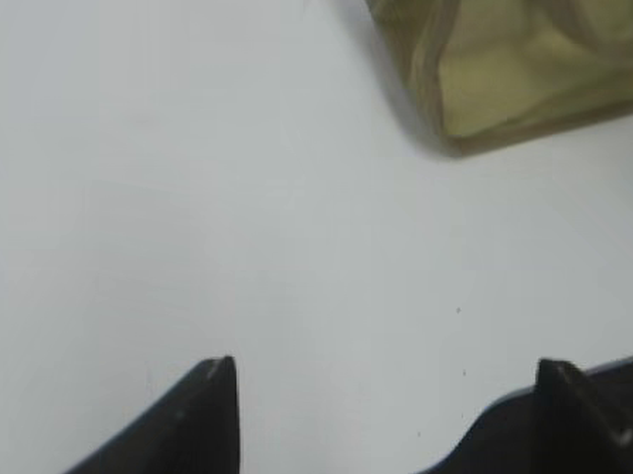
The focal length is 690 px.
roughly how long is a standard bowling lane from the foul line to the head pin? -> about 18 metres (60 feet)
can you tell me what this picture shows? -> a blurry close view of a plain pale surface with an olive, fabric-like item at the top right and dark gripper parts along the bottom edge.
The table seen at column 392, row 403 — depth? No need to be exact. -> about 15 inches
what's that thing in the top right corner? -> something that looks like folded fabric
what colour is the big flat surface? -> pale grey or white
